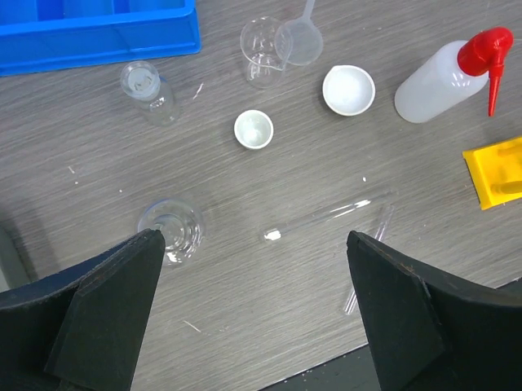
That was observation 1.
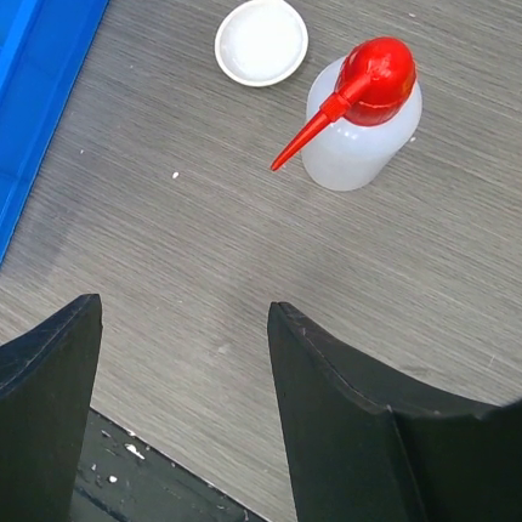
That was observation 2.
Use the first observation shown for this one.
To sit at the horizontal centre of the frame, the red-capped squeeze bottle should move left.
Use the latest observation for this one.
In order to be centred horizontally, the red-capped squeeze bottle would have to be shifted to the left.
